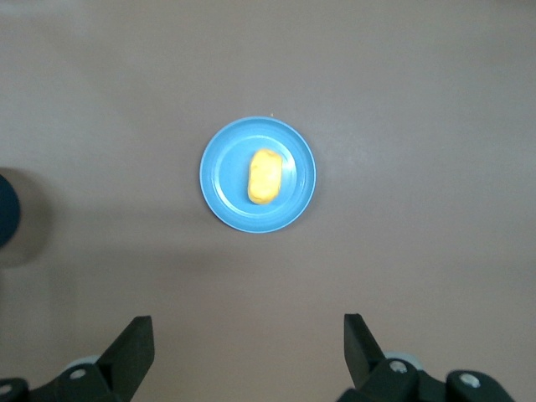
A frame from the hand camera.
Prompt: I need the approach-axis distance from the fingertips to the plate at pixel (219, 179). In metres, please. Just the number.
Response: 0.408

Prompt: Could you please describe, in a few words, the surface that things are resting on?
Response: A plain, smooth greyish-beige surface

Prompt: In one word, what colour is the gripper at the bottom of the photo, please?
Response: Black

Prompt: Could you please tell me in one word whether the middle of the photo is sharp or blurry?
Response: Sharp

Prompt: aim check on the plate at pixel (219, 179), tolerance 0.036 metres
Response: No

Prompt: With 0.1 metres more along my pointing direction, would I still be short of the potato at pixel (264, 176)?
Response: Yes

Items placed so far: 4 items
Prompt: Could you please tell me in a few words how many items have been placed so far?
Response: 4 items

